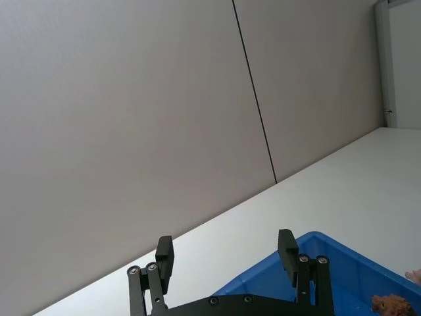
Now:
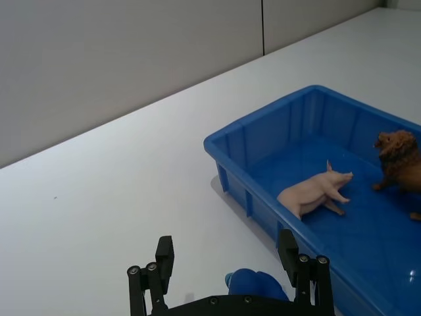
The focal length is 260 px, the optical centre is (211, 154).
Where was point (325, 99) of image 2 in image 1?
[325, 247]
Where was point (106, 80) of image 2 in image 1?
[133, 224]
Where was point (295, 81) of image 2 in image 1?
[306, 212]
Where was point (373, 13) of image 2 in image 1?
[377, 133]
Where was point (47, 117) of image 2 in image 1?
[80, 262]
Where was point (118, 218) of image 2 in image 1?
out of view
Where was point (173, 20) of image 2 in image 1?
[190, 169]
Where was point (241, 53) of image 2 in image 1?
[254, 185]
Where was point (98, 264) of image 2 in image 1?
out of view
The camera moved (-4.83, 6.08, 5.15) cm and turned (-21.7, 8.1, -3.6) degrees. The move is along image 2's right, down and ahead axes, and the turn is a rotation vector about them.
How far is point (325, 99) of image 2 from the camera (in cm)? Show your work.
In image 1: (325, 247)
Lens distortion: small
Without the rotation = (325, 247) rotated by (21.7, -8.1, 3.6) degrees = (275, 148)
Disparity in x = 275 - 325 = -50 px
Pixels from centre = 275 - 211 = 64 px
Depth = (focal length * move right - pixels from centre * move ahead) / disparity = (260 * (-4.83) - 64 * 5.15) / (-50) = (-1255.8 - 329.6) / (-50) = -1585.4 / (-50) = 31.7 cm
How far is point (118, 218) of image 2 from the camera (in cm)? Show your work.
In image 1: out of view, so can't triangulate
Estimated depth ≈ 30.4 cm
